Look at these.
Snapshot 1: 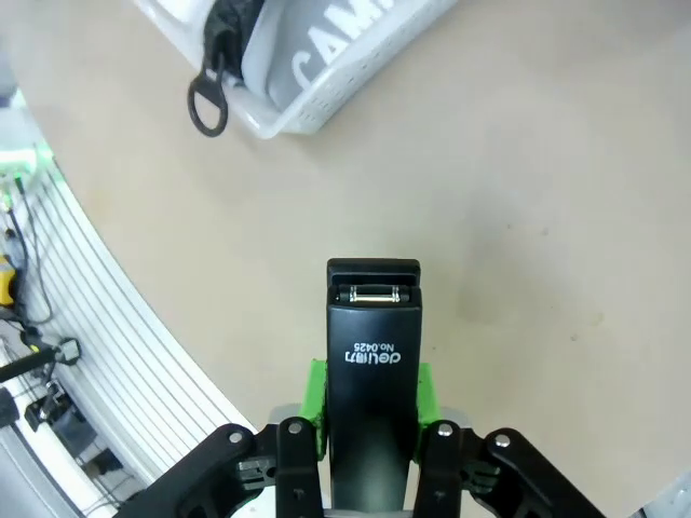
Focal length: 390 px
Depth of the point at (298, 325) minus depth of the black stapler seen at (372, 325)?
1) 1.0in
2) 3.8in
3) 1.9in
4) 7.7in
4
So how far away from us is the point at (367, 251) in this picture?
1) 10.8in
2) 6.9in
1
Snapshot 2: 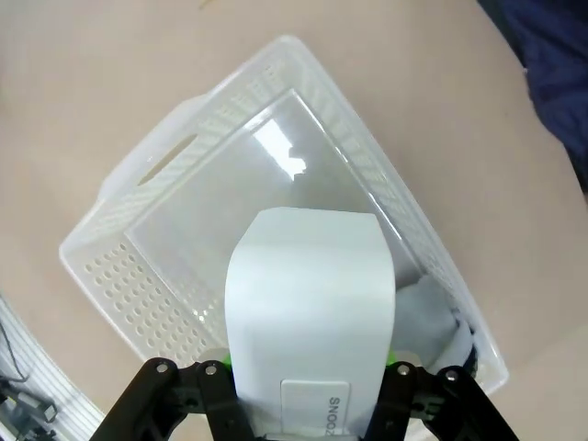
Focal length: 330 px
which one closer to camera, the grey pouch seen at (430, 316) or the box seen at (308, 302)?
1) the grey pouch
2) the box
2
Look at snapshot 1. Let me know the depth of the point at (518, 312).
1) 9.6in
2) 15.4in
1
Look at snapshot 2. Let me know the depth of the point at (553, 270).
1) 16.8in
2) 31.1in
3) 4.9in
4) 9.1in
4
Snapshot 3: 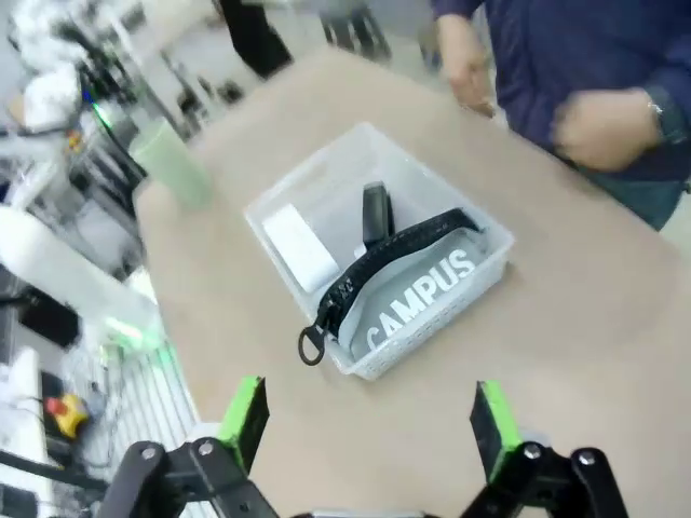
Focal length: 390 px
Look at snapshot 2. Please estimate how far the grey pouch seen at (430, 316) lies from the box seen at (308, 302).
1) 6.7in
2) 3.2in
1
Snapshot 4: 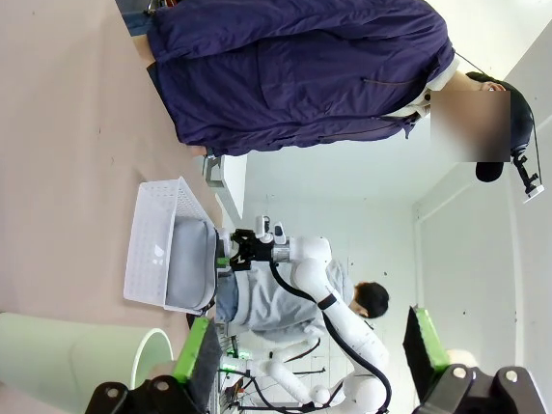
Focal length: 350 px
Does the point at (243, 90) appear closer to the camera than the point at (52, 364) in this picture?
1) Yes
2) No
2
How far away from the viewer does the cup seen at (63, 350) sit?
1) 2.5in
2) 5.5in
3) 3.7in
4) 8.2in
4
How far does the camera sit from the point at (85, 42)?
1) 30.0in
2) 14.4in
2
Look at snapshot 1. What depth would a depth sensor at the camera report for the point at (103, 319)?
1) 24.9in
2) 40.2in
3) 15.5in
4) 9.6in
1
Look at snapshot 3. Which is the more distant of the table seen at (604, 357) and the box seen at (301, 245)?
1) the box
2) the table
1
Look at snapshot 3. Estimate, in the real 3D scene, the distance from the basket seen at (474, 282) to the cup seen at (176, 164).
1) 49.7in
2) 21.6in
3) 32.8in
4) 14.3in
2
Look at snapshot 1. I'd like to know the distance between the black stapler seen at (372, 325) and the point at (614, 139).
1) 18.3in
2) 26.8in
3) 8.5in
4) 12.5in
3
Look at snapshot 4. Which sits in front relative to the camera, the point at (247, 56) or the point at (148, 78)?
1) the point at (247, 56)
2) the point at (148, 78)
2
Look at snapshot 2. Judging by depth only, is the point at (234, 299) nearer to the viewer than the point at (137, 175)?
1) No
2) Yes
2
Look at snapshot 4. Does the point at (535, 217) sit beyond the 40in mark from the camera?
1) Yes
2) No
1
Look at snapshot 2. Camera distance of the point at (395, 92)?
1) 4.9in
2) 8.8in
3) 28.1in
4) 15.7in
2
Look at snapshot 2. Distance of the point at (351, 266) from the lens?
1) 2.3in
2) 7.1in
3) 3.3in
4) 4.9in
3
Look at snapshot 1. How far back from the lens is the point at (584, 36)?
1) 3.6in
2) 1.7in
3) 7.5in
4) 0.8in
3
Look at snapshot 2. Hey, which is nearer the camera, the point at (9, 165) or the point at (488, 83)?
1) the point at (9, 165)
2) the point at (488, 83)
2
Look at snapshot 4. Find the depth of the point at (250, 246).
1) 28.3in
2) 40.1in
2
